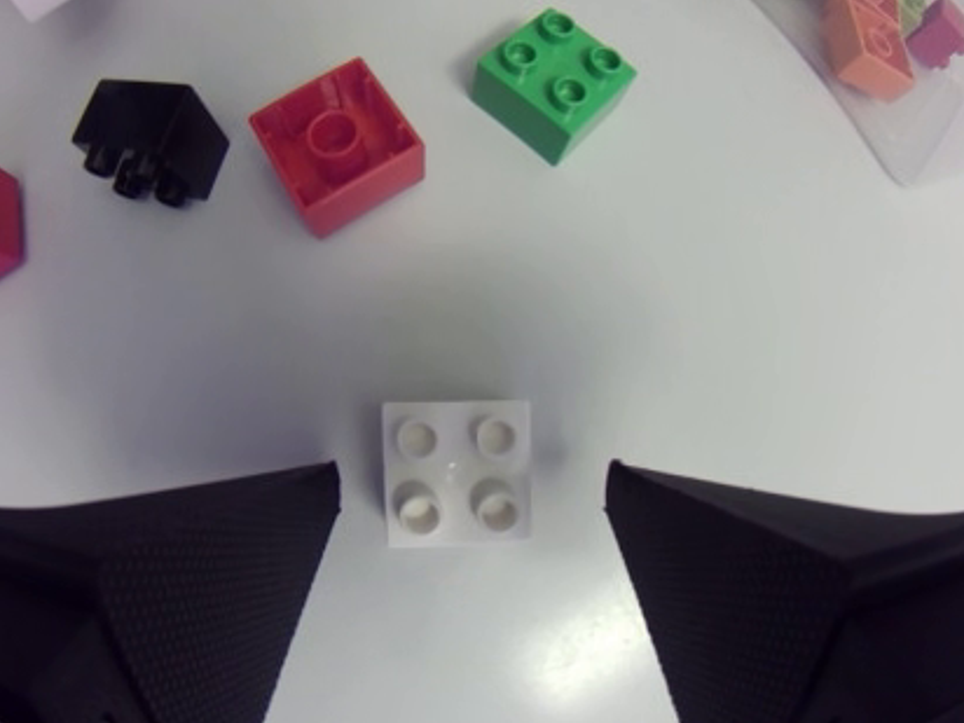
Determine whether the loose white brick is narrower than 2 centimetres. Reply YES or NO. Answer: NO
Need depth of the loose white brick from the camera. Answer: approximately 10.9 centimetres
